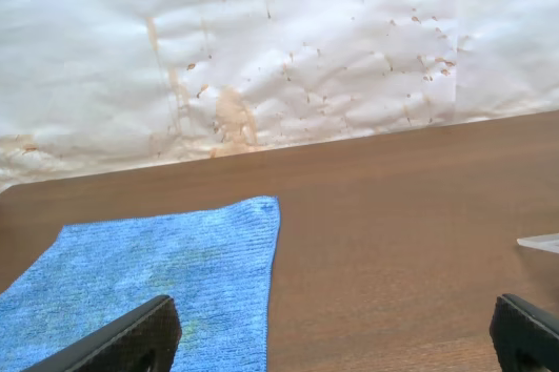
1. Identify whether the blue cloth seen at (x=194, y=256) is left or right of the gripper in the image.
Left
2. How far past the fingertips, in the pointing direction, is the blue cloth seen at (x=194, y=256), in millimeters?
229 mm
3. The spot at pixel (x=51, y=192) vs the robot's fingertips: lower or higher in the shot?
Higher
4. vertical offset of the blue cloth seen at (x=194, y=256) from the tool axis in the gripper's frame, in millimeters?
164 mm down
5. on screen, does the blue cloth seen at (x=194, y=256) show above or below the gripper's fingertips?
Above
